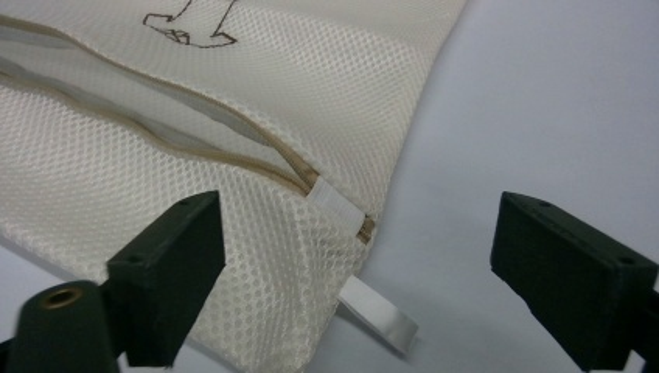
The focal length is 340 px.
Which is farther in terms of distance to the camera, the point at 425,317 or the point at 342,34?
the point at 342,34

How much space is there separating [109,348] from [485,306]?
0.13 m

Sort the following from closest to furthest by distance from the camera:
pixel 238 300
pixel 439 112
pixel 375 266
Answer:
pixel 238 300
pixel 375 266
pixel 439 112

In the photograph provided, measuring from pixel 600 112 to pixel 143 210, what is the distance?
9.85 inches

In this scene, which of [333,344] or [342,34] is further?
[342,34]

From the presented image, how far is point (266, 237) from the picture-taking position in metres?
0.13

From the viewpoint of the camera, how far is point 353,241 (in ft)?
0.43

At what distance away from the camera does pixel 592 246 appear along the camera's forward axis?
0.218 feet

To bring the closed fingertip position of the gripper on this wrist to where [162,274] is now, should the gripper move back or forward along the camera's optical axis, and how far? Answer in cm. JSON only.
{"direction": "back", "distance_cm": 4.7}

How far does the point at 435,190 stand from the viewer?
159 millimetres

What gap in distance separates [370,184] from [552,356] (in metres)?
0.09

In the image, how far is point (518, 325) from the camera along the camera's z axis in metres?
0.13

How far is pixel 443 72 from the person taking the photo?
20.8 cm

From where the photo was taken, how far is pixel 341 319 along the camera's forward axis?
127 mm

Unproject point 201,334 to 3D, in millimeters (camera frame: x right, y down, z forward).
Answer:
(-39, 45, 102)

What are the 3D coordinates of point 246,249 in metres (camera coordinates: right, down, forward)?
(-0.030, 0.023, 0.121)

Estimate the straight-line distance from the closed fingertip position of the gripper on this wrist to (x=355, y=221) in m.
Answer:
0.03

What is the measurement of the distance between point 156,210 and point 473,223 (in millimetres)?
133

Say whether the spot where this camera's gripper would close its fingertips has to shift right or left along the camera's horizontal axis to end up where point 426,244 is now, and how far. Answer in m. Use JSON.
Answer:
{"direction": "right", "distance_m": 0.033}

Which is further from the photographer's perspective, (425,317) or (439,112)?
(439,112)

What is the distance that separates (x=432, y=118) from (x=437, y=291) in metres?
0.10

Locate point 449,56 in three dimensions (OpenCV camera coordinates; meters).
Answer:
(0.078, -0.084, 0.217)

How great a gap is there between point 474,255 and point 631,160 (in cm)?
11.7

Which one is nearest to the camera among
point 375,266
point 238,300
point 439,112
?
point 238,300

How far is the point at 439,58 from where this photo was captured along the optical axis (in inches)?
8.49

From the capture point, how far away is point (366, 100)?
185 mm

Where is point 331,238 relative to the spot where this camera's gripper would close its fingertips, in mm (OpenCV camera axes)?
(-8, 13, 15)
